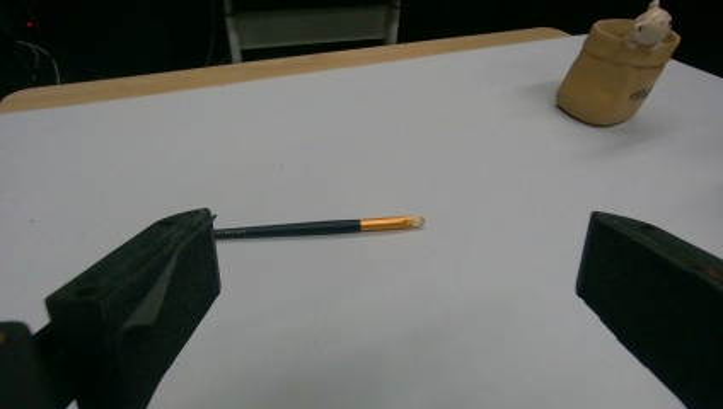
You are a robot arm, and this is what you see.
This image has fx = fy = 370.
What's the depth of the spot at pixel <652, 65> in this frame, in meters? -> ~0.322 meters
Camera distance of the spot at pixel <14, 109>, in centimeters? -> ~35.4 centimeters
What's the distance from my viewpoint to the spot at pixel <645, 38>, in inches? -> ~11.8 inches
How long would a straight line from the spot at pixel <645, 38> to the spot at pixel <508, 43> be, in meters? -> ~0.300 meters
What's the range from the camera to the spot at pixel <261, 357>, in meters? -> ~0.175 meters
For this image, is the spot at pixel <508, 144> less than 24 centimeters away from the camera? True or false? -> false
